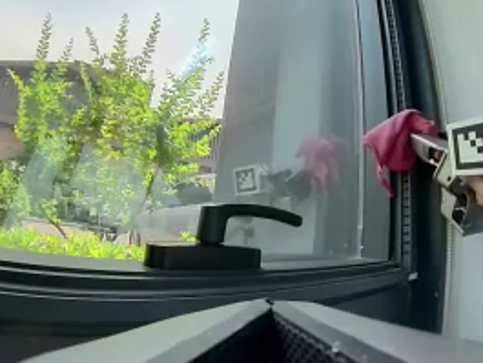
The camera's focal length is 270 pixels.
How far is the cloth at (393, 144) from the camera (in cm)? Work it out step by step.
Real size ≈ 12.1 cm
Endpoints: (376, 168), (419, 111)
Size in the image = √((419 − 376)² + (168 − 111)²) = 71 px
Depth = focal length × real size ÷ size in the image = 270 × 12.1 ÷ 71 = 46.0 cm
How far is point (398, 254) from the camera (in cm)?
42.1
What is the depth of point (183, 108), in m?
0.33
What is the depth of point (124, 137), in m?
0.28
